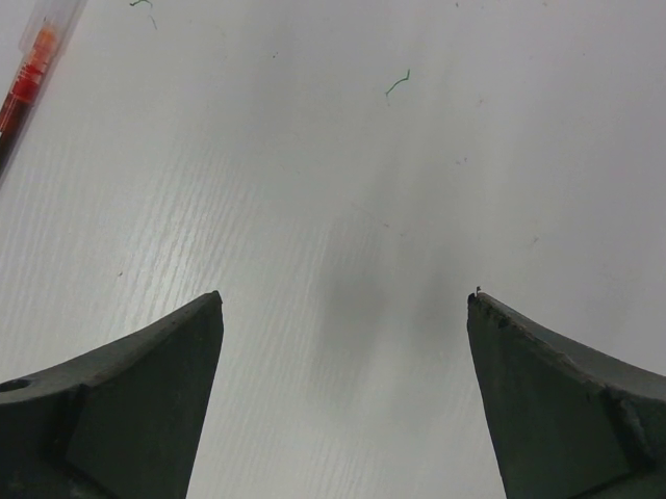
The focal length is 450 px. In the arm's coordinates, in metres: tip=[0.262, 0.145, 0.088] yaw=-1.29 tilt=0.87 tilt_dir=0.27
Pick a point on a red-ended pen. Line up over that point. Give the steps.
Red-ended pen: at (46, 33)
Where the gripper would land: (343, 281)
Gap right in the image ~ -0.147 m
Gap up in the image ~ 0.124 m
Image right, in the arm's axes = (cos(yaw), sin(yaw)) = (cos(-1.29), sin(-1.29)) = (0.277, -0.961)
Image up, in the arm's axes = (-sin(yaw), cos(yaw)) = (0.961, 0.277)
Move = gap right * image right + gap up * image up = -0.147 * (0.277, -0.961) + 0.124 * (0.961, 0.277) = (0.078, 0.176) m
Goal = tip + move = (0.262, 0.145) + (0.078, 0.176) = (0.340, 0.321) m
Length of the move = sqrt(0.078**2 + 0.176**2) = 0.193 m
Lined up before moving (within 0.02 m)? 0.193 >= 0.02, so no
